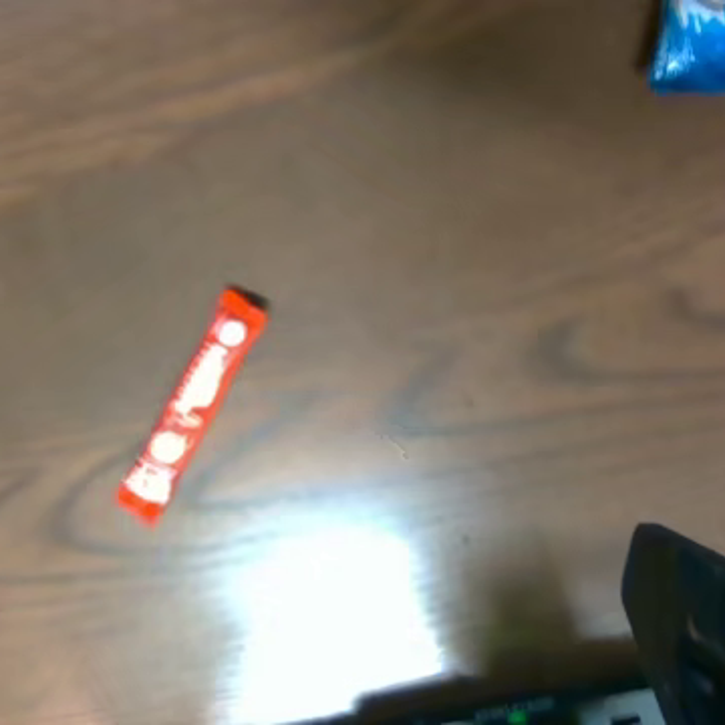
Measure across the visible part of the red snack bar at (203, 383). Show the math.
Actual size ~ 15.7 cm
Opposite edges: (134, 513), (249, 298)
Size in the image = sqrt((249 - 134)**2 + (513 - 298)**2) = 244 px
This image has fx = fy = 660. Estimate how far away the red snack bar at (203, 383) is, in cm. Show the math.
Distance = focal length * actual size / size in the image = 660 * 15.7 / 244 = 42.5 cm
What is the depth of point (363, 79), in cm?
39.8
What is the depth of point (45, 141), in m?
0.434
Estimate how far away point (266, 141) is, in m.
0.409
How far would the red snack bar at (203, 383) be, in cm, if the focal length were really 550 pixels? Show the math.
Distance = focal length * actual size / size in the image = 550 * 15.7 / 244 = 35.4 cm
